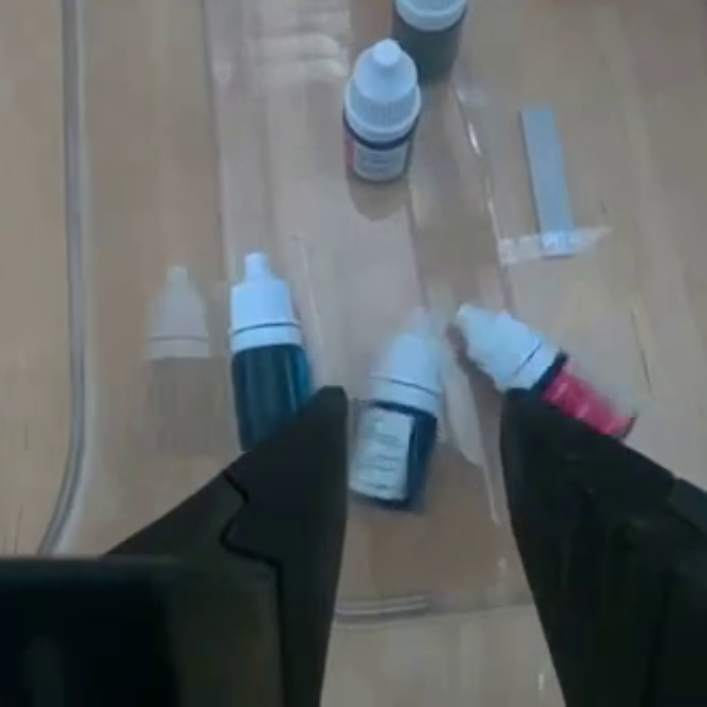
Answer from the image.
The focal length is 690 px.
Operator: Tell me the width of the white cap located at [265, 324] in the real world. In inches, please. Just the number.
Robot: 0.6
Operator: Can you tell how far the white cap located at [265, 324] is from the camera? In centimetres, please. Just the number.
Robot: 15.8
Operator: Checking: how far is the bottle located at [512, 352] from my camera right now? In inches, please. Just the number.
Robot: 6.5
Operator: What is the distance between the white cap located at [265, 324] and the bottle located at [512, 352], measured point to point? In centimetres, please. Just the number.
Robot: 5.9
